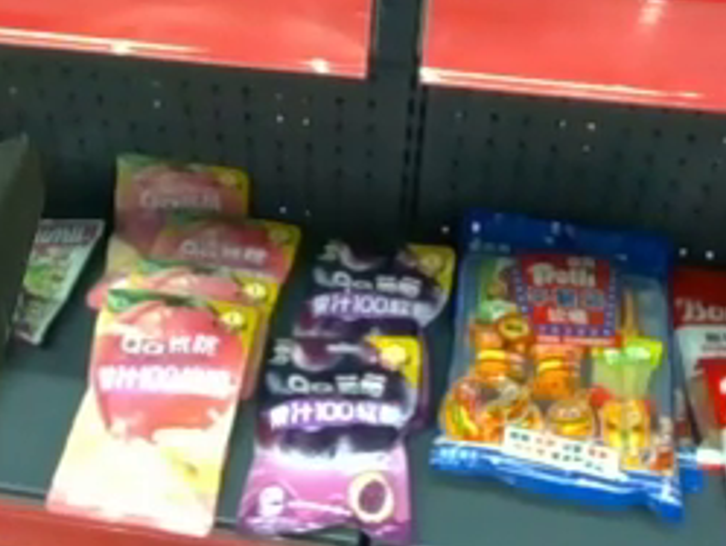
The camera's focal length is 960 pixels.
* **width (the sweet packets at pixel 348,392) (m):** 0.114
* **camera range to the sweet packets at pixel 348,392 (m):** 0.659
